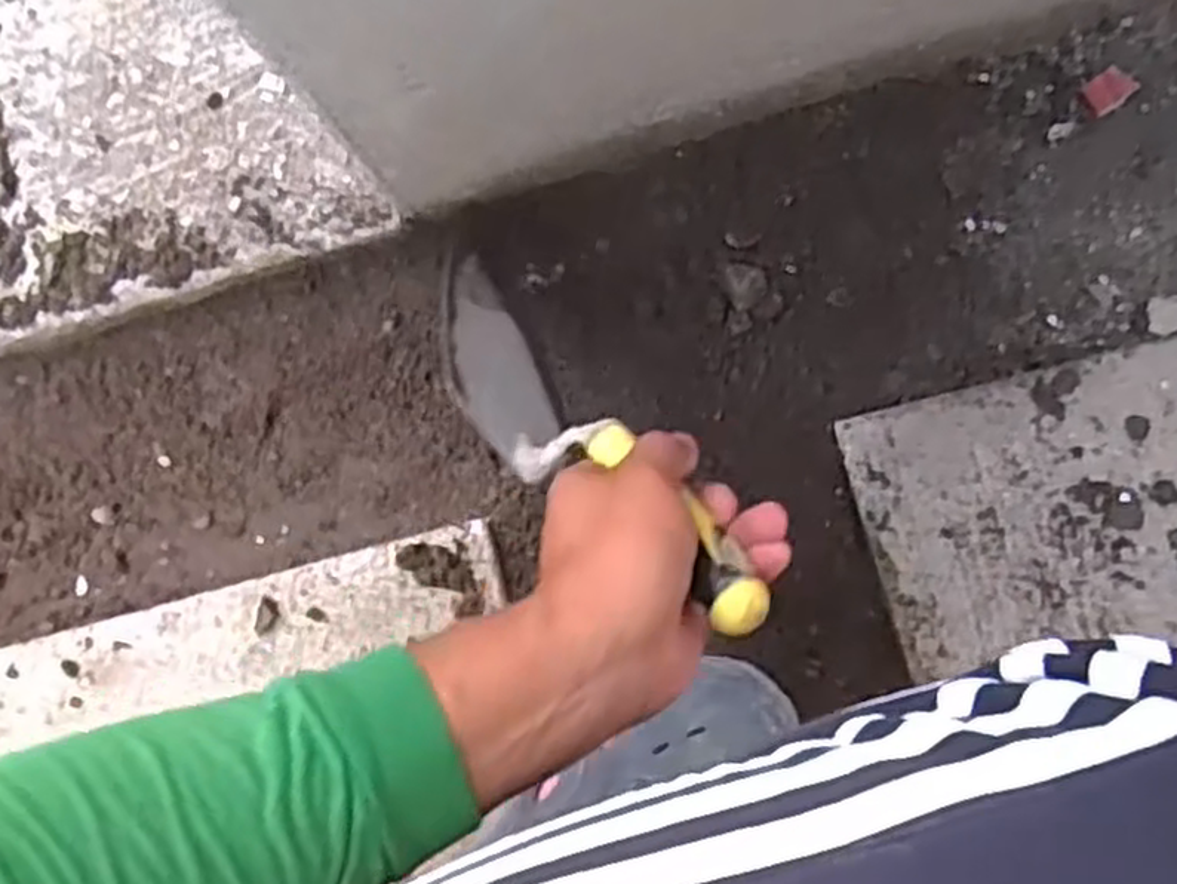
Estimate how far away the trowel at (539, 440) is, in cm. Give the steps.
Endpoints: (444, 274), (760, 627)
Physical size ≈ 23.3 cm
Size in the image = √((760 − 444)² + (627 − 274)²) = 474 px
Focal length ≈ 1050 px
Depth = focal length × physical size ÷ size in the image = 1050 × 23.3 ÷ 474 = 51.6 cm
